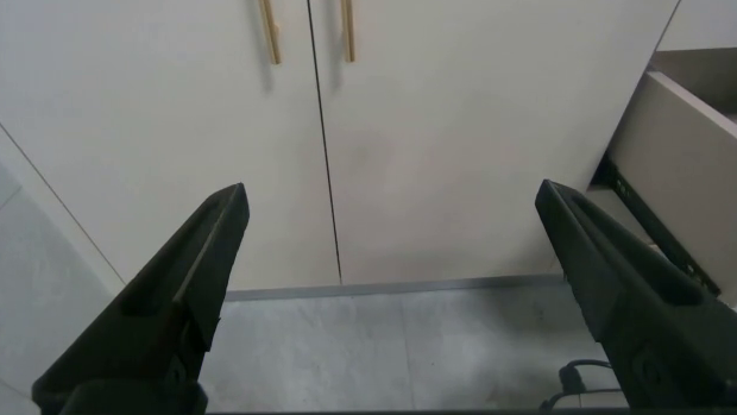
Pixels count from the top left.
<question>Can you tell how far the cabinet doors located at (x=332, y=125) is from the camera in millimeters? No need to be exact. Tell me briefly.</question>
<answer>Approximately 483 mm.</answer>
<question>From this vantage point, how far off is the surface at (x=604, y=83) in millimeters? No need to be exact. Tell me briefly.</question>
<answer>About 475 mm from the camera.</answer>
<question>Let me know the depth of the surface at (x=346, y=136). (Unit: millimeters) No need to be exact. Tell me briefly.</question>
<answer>Roughly 495 mm.</answer>
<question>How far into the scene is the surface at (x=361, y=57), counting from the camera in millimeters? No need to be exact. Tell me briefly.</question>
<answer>Around 428 mm.</answer>
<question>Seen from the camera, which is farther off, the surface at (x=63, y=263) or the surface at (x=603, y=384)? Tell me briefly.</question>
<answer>the surface at (x=603, y=384)</answer>
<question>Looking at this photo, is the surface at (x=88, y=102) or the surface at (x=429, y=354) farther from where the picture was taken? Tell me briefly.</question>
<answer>The surface at (x=429, y=354), I'd say.</answer>
